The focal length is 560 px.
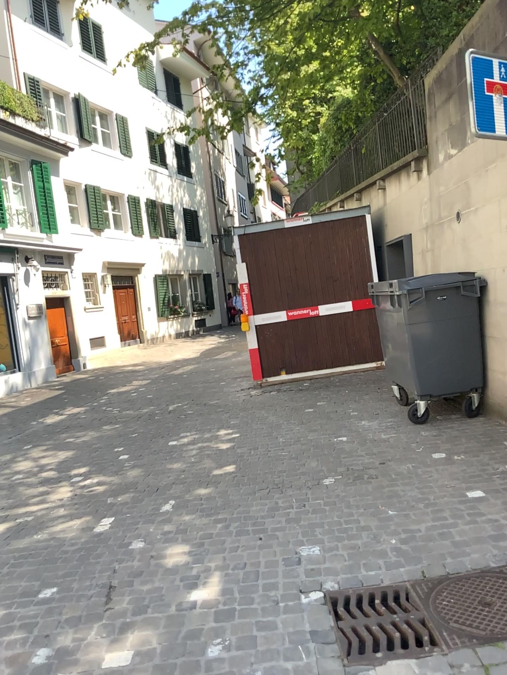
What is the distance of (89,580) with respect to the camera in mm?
2955

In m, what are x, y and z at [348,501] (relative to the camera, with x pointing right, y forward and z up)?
(0.60, 3.57, -1.05)

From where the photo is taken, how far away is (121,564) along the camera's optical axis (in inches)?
122

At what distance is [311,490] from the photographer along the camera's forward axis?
12.6ft

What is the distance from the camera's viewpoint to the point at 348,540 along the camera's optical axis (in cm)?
304

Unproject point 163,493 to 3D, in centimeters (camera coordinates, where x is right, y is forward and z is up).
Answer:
(-68, 419, -117)

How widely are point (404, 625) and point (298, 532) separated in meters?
1.01

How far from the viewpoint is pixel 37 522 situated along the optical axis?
393cm

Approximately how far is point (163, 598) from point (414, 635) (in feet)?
3.81

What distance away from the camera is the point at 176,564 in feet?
9.83

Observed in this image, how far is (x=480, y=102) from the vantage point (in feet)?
12.2

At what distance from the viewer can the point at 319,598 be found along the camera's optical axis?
2523mm

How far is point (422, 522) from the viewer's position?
313cm

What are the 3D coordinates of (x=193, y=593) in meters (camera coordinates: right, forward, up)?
(-0.29, 2.68, -1.23)

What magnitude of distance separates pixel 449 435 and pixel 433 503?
138cm
